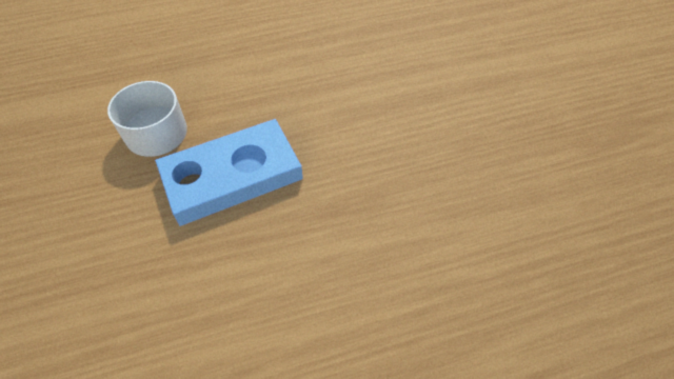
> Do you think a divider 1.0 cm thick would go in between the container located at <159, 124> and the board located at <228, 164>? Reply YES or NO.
YES
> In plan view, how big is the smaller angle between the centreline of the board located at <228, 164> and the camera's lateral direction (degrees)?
26
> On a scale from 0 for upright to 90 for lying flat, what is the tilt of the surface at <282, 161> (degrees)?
90
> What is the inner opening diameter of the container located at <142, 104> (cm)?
4.0
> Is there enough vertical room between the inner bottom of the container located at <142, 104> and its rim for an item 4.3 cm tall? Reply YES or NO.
NO
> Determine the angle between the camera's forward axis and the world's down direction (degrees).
34
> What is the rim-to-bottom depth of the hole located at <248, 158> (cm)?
0.7
